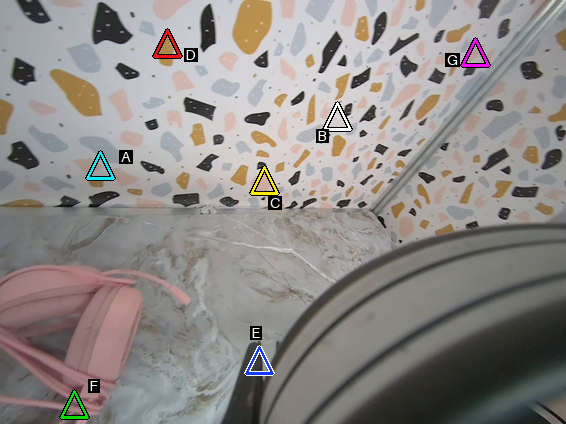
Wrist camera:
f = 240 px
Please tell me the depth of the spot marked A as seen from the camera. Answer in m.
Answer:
0.389
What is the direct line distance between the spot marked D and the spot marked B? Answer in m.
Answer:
0.349
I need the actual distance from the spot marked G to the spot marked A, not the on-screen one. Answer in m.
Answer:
0.809
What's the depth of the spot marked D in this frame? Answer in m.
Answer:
0.322
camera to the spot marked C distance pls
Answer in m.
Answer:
0.580
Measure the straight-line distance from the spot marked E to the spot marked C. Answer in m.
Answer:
0.516
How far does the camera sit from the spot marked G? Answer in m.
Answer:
0.576
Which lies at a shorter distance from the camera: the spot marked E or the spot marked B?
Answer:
spot marked E
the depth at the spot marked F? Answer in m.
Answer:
0.217
